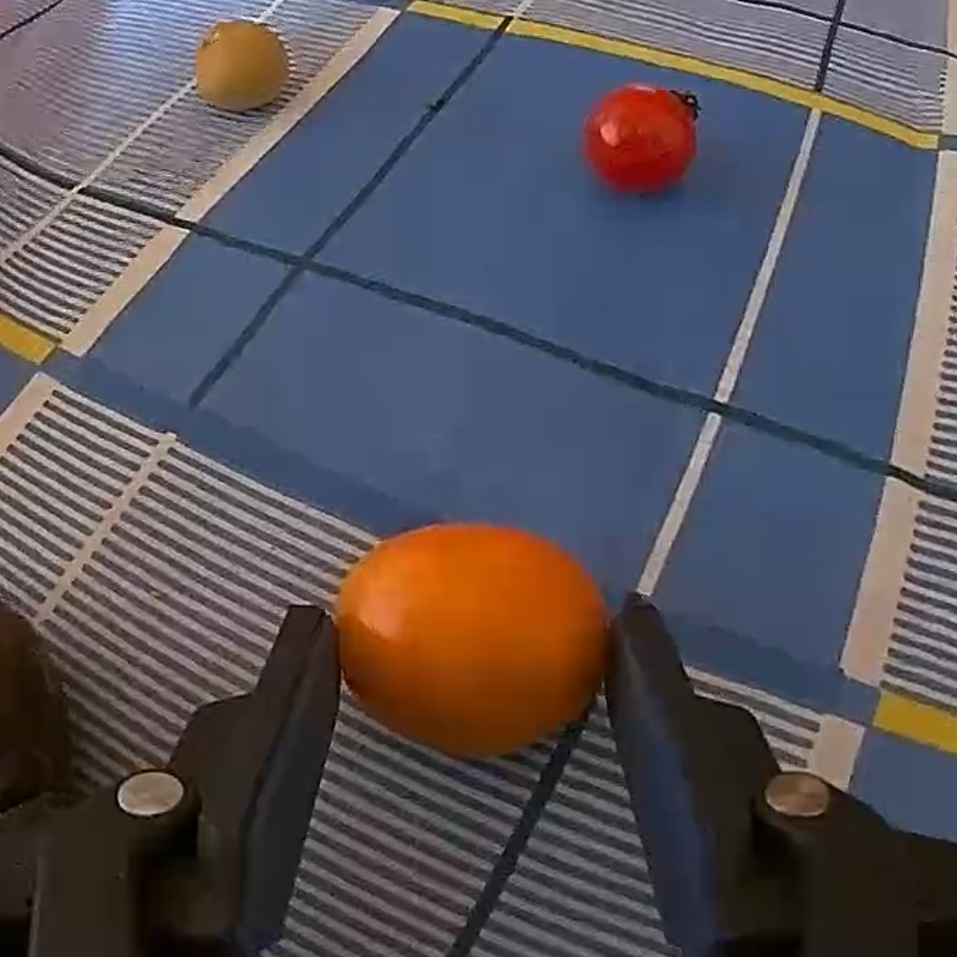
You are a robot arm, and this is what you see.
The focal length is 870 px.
Would the red tomato at pixel (641,128) make it through a 60 mm-wide passage?
yep
